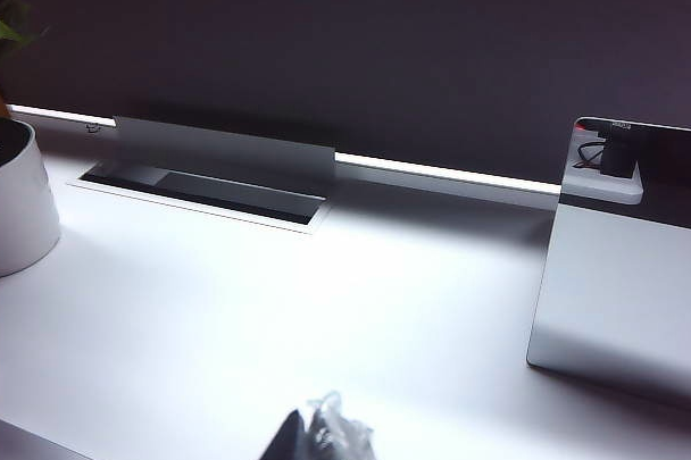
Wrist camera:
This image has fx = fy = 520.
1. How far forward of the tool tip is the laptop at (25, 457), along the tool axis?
18.4 cm
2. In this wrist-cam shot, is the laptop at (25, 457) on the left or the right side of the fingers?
Left
